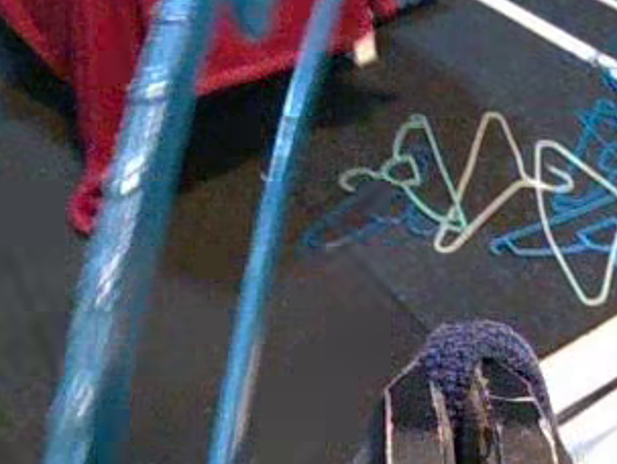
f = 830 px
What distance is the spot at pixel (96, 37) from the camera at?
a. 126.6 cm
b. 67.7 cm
a
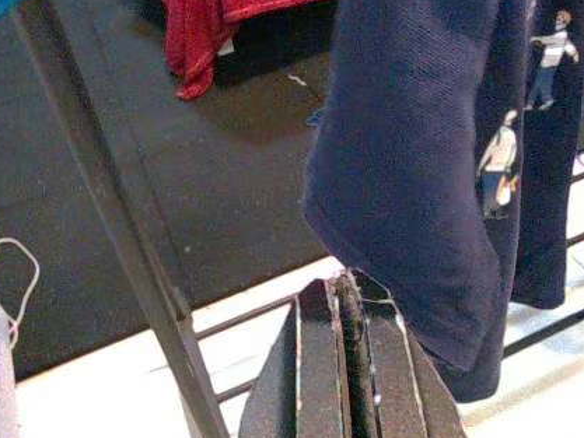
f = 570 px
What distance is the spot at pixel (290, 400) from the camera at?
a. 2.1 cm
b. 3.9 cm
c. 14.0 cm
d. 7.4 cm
d
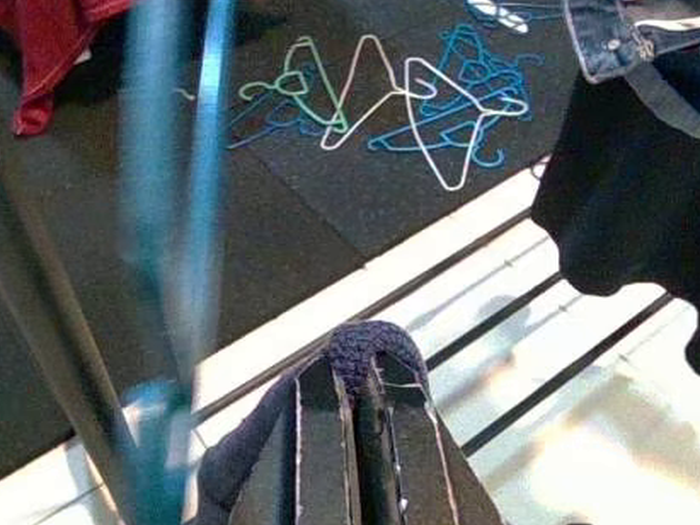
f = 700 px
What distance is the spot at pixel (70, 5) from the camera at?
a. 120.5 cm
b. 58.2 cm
a
